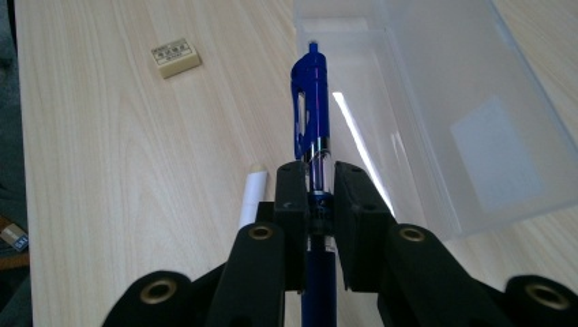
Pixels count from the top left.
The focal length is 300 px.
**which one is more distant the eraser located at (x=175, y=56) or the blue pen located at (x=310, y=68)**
eraser

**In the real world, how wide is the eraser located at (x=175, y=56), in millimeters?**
30

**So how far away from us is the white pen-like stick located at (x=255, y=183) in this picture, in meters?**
0.19

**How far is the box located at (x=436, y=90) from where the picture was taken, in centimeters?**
19

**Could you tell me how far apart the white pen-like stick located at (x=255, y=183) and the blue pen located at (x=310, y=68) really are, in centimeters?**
9

